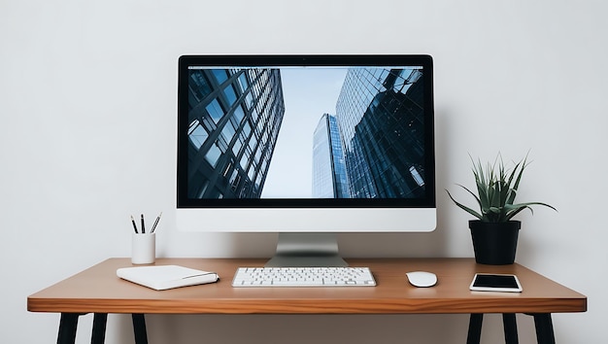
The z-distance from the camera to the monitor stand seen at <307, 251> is 207.4 cm.
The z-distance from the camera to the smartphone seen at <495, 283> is 179.3 cm.
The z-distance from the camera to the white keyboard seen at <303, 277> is 183.5 cm.
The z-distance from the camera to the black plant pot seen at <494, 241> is 206.5 cm.
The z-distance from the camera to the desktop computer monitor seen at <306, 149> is 200.7 cm.
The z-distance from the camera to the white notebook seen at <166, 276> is 184.1 cm.
